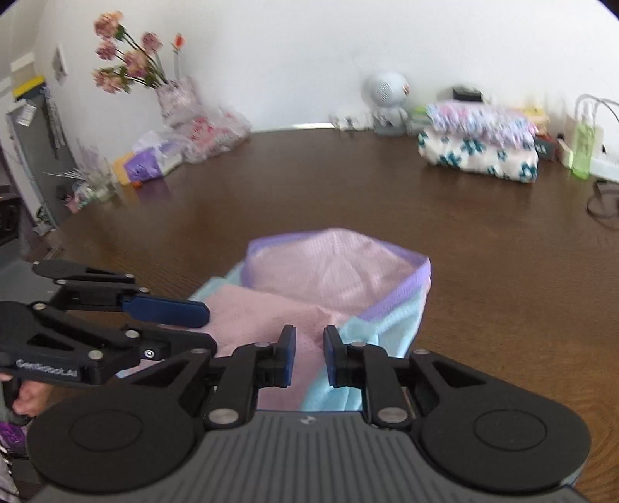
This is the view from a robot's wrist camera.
1. depth of the spot at pixel <348, 180>
A rough figure will do.
39 cm
2. Which is nearer to the camera, would you say: the spot at pixel <481, 259> or the flower vase @ <174, 93>?
the spot at pixel <481, 259>
3. Give the depth of the spot at pixel <480, 93> relative to the camera. A rough figure will do.
39 cm
4. between the spot at pixel <236, 52> and the spot at pixel <216, 398> which is further from camera
the spot at pixel <236, 52>
5. How far away from the viewer does the spot at pixel <527, 153> sit? A rough figure will do.
28 cm
6. Please give distance of the spot at pixel <216, 398> from the flower vase @ <174, 93>. A rough figure will do.
96 cm
7. How far into the scene is the spot at pixel <247, 88>, counting from the camera? A rough figure will do.
71 cm
8. How far would I have to move to get from the spot at pixel <247, 88> to the spot at pixel <236, 52> in a straight line? A rough figure will do.
12 cm
